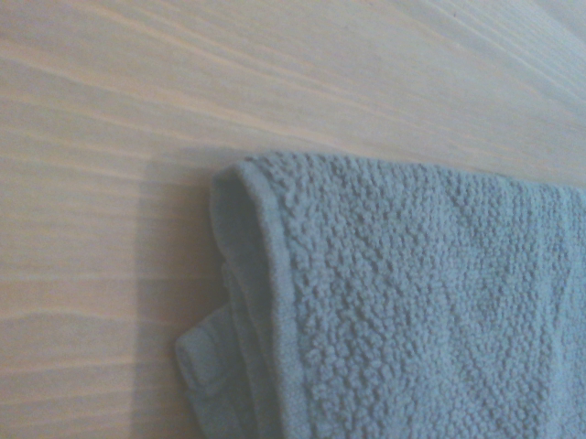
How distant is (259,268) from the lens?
0.133m

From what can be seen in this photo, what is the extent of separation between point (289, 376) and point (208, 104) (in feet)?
0.239

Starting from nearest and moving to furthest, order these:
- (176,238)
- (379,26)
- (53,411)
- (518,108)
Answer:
1. (53,411)
2. (176,238)
3. (379,26)
4. (518,108)

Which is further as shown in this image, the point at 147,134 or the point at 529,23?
the point at 529,23

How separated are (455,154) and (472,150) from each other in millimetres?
15

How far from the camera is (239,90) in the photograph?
15.5 centimetres

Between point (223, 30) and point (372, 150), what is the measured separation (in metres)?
0.069

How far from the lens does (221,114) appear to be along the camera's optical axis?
5.88 inches

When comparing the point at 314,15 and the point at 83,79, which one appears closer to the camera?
the point at 83,79

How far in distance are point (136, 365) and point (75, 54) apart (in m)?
0.071

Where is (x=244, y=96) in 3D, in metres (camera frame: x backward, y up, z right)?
(-0.156, 0.037, -0.013)

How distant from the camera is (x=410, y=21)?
0.727 feet

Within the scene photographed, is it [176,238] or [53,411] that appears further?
[176,238]

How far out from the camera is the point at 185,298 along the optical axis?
0.136m

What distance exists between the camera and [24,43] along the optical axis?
0.115 meters

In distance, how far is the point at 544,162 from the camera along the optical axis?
300 mm

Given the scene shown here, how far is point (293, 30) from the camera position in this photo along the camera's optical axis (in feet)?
0.566

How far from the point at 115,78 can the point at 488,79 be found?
0.635ft

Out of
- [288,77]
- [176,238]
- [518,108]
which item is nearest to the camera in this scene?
[176,238]

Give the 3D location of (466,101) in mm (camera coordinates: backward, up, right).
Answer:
(-246, 55, 78)

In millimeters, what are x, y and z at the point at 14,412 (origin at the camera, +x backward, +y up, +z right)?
(-107, -36, -53)

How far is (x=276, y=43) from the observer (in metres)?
0.167

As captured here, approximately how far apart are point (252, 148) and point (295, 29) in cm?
4.5
